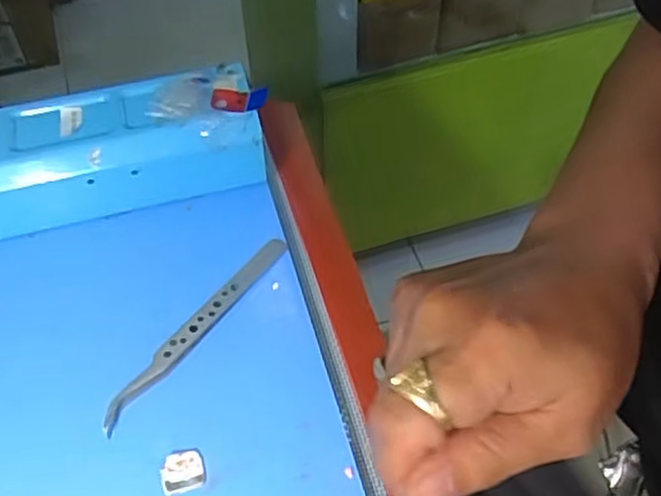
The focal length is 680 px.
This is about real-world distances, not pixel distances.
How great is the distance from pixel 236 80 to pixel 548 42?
79.6 cm

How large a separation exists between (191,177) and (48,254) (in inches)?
3.17

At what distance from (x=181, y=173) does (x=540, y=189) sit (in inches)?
40.44

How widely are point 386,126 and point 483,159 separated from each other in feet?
0.735

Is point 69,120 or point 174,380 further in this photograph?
point 69,120

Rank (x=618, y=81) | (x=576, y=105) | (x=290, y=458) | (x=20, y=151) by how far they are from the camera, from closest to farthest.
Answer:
(x=290, y=458)
(x=20, y=151)
(x=618, y=81)
(x=576, y=105)

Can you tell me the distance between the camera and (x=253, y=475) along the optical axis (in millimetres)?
272

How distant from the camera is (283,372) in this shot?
0.298m

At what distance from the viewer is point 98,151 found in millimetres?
320

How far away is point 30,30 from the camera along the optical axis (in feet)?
5.299

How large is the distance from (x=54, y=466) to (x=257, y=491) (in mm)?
84

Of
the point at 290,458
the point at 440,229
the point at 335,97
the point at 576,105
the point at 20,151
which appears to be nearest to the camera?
the point at 290,458

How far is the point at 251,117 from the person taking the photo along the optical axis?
1.080 feet

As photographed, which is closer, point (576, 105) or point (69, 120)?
point (69, 120)

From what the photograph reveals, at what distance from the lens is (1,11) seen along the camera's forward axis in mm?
1526

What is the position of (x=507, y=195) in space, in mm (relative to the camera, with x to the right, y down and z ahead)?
(320, -95, 1250)

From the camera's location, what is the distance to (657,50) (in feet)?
1.250

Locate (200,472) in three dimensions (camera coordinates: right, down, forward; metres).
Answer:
(-0.052, 0.090, 0.270)

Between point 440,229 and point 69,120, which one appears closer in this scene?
point 69,120

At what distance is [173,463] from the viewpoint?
27.1 cm

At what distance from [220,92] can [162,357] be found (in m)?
0.133

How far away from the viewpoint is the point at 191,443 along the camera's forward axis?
0.909ft

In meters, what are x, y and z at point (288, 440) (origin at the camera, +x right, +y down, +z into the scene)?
(-0.017, 0.079, 0.280)
